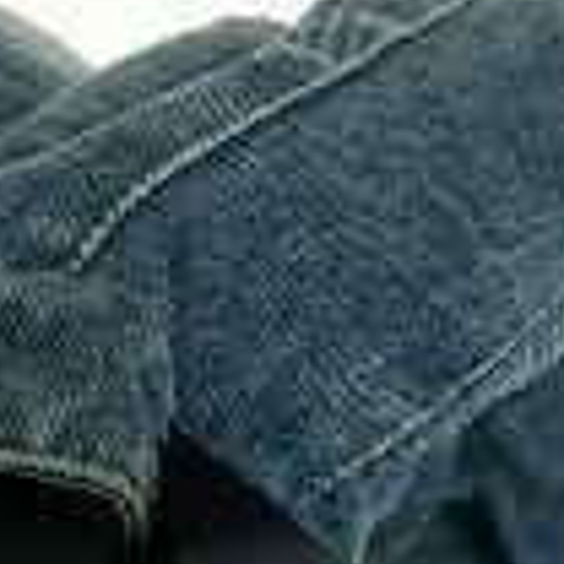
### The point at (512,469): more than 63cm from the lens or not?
No.

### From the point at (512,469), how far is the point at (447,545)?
4.1cm.

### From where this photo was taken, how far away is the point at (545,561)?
42.4cm.

